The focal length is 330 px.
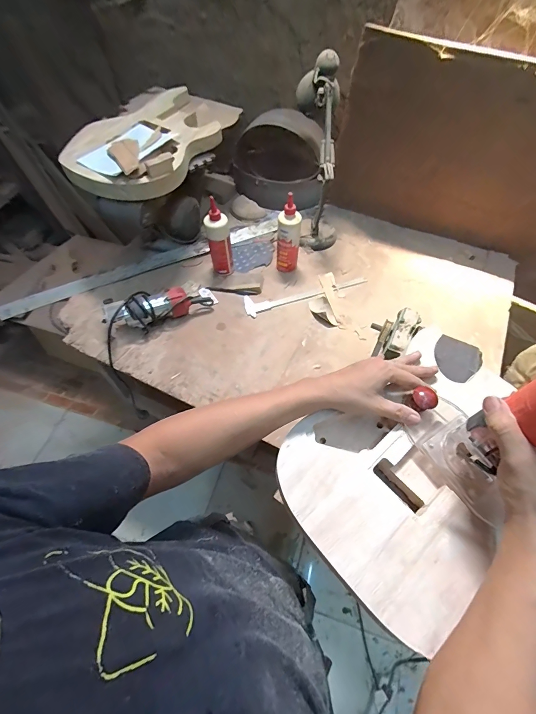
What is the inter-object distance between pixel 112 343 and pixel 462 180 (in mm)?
1176

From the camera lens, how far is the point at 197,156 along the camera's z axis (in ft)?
2.85

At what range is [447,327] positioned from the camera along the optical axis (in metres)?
0.94

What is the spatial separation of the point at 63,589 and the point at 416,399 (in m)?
0.42

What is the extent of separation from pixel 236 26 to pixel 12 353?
157.9cm

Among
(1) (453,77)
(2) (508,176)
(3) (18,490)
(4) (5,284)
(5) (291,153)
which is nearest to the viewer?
(3) (18,490)

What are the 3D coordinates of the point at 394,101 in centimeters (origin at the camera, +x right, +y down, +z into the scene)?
(35.1, -70.8, 90.9)

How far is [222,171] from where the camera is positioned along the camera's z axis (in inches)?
52.05

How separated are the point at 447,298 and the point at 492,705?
93.7 centimetres

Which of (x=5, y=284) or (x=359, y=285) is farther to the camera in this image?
(x=5, y=284)

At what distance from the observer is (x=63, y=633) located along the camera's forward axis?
175 mm

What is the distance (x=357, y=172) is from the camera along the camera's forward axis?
1.11 metres

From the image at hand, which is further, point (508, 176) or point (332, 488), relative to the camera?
point (508, 176)

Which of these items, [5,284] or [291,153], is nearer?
[291,153]

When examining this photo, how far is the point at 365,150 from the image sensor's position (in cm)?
104.5

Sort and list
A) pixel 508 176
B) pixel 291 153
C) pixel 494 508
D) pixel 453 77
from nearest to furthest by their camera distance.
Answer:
pixel 494 508, pixel 453 77, pixel 508 176, pixel 291 153

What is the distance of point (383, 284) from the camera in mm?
1031

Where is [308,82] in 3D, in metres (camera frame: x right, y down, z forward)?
(0.107, -0.730, 0.871)

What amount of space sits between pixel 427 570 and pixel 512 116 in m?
1.13

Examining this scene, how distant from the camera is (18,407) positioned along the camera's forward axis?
1.46 m

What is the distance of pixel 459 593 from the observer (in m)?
0.35

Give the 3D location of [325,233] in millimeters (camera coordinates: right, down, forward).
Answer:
(192, -410, 1091)

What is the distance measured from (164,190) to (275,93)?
0.66m
